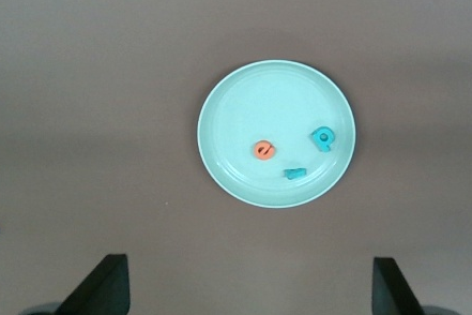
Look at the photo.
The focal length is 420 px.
**Find the left/right offset of the mint-green plate seen at <275, 102> relative to the tips of the gripper.**
right: 0.006 m

**Forward distance along the gripper's axis, fingertips to the mint-green plate seen at <275, 102>?**
0.371 m

**Give the vertical distance between the gripper's pointing direction and the mint-green plate seen at <275, 102> in the hand-mounted camera view.**
up: 0.034 m

